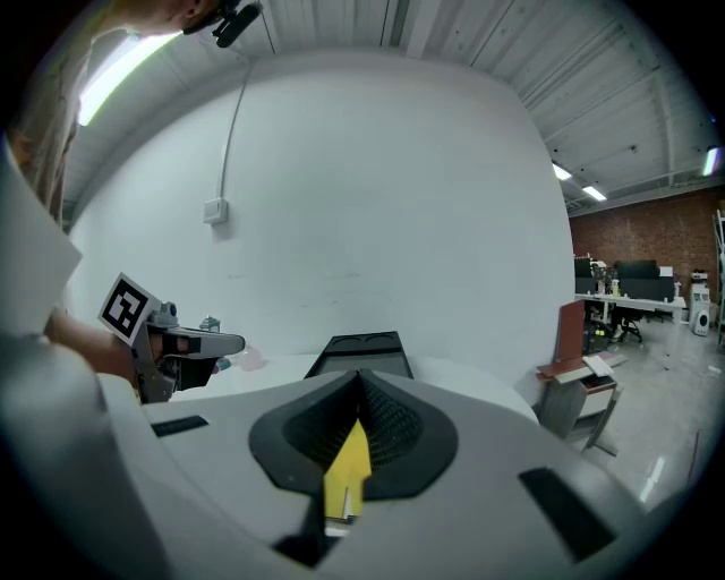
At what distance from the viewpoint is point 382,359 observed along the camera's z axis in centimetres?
38.2

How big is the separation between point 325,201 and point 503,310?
0.882 meters

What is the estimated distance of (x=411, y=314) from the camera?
0.611 m

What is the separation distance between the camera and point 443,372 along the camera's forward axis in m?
0.385

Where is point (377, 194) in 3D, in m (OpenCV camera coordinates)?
(0.048, -0.340, 0.582)

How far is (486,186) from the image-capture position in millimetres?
622

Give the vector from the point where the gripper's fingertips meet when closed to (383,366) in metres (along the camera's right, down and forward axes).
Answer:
(0.048, 0.122, 0.246)

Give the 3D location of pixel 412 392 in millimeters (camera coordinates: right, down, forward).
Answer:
(24, 53, 75)

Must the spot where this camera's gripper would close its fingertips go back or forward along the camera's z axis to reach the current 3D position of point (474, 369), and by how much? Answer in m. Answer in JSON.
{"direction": "forward", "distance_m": 0.253}

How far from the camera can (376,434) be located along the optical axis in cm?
8.0

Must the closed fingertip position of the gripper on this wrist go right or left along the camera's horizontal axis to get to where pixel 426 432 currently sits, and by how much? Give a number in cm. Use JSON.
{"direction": "right", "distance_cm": 2.8}

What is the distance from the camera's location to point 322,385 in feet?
0.272

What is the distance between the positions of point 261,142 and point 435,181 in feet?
2.466

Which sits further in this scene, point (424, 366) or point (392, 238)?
point (392, 238)

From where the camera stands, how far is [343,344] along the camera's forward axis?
0.456 m

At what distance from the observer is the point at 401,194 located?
0.590m

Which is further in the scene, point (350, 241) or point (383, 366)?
point (350, 241)

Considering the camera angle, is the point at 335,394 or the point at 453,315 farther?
the point at 453,315

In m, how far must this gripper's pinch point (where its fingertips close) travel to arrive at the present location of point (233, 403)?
0.072

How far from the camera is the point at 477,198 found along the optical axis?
0.620 metres

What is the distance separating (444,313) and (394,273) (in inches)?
9.95

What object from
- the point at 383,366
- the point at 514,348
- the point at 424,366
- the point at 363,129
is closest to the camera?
the point at 383,366

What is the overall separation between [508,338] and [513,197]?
0.698 m

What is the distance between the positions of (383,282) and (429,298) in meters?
0.188

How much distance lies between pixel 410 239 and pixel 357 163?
0.357 metres

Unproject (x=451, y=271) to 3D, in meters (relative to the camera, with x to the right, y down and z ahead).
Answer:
(0.335, -0.060, 0.619)

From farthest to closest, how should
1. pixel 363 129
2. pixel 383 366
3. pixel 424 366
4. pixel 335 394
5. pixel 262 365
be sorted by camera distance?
pixel 363 129 → pixel 262 365 → pixel 424 366 → pixel 383 366 → pixel 335 394
